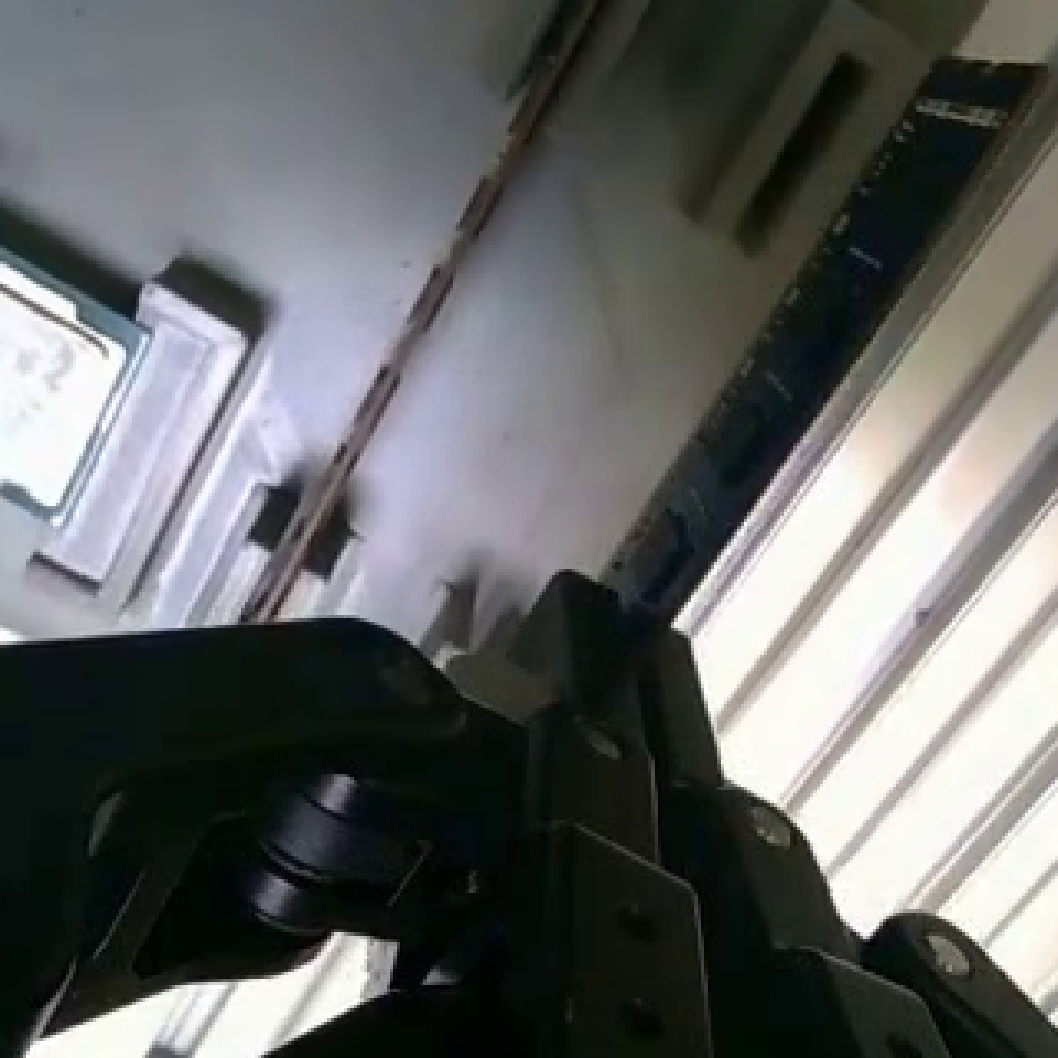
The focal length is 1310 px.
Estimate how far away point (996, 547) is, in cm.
23.8
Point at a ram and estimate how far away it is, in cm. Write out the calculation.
Position in the image: (824, 312)
Edge pixels: (635, 605), (996, 63)
Span in pixels = √((996 - 635)² + (605 - 63)²) = 651 px
Actual span ≈ 7.1 cm
Distance = focal length × actual span / span in pixels = 1310 × 7.1 / 651 = 14.3 cm
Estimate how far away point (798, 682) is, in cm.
25.1
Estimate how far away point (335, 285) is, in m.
0.207
